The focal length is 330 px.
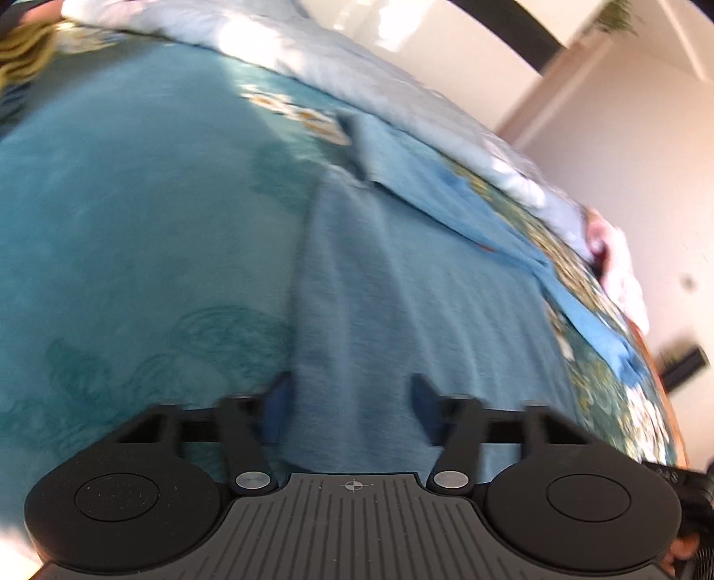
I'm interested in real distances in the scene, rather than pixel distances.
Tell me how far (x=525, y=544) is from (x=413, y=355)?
0.542 feet

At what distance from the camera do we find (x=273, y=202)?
0.793 ft

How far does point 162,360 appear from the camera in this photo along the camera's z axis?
131mm

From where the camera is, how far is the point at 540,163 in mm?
2675

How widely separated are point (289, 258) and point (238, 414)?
141mm

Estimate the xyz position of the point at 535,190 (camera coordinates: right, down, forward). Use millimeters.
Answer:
(424, -271, 664)

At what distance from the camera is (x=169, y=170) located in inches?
8.05

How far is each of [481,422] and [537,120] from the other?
3.852 m

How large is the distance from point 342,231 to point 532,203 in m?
0.644

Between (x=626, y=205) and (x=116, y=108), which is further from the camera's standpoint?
(x=626, y=205)

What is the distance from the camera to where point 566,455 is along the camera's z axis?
6.2cm

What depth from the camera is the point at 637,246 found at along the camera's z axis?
1.651 meters

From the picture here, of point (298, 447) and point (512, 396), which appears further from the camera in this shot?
point (512, 396)

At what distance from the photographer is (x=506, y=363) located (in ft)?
0.879

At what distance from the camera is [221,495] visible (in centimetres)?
5.6

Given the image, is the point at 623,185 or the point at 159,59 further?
the point at 623,185

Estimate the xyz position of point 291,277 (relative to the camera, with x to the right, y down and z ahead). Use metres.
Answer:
(-0.038, -0.018, 0.203)

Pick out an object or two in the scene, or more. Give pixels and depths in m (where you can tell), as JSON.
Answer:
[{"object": "teal floral blanket", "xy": [134, 232], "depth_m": 0.159}, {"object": "pale flowered duvet", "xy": [313, 49], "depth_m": 0.518}, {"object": "light blue long-sleeved garment", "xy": [402, 286]}, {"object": "pink cloth", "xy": [620, 268], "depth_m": 0.764}]
